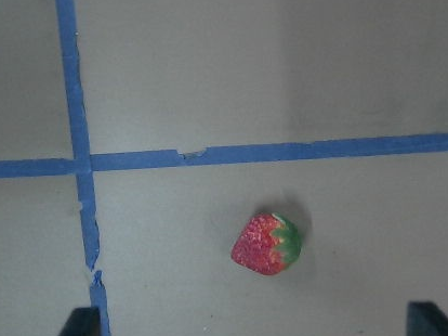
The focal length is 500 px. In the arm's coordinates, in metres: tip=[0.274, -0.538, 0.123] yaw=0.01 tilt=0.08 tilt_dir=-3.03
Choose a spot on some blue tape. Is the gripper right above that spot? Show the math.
Blue tape: pixel (433, 143)
Spot straight below the gripper: (253, 224)
Offset right in the picture ≈ 0.094 m
Offset up in the picture ≈ 0.039 m
Picture right, in the arm's axes = (cos(yaw), sin(yaw)) = (cos(0.01), sin(0.01)) = (1.000, 0.010)
Picture up, in the arm's axes = (-sin(yaw), cos(yaw)) = (-0.010, 1.000)
Move = offset right * picture right + offset up * picture up = 0.094 * (1.000, 0.010) + 0.039 * (-0.010, 1.000) = (0.094, 0.040) m
Goal = tip + move = (0.274, -0.538) + (0.094, 0.040) = (0.368, -0.498) m
Length of the move = sqrt(0.094^2 + 0.040^2) = 0.102 m
Lined up (within 0.02 m)? 0.102 >= 0.02, so no
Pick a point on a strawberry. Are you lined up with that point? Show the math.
Strawberry: pixel (267, 246)
Spot straight below the gripper: (253, 224)
Offset right in the picture ≈ 0.007 m
Offset up in the picture ≈ -0.009 m
Picture right, in the arm's axes = (cos(yaw), sin(yaw)) = (cos(0.01), sin(0.01)) = (1.000, 0.010)
Picture up, in the arm's axes = (-sin(yaw), cos(yaw)) = (-0.010, 1.000)
Move = offset right * picture right + offset up * picture up = 0.007 * (1.000, 0.010) + (-0.009) * (-0.010, 1.000) = (0.007, -0.009) m
Goal = tip + move = (0.274, -0.538) + (0.007, -0.009) = (0.281, -0.547) m
Length of the move = sqrt(0.007^2 + (-0.009)^2) = 0.011 m
Lined up (within 0.02 m)? 0.011 < 0.02, so yes
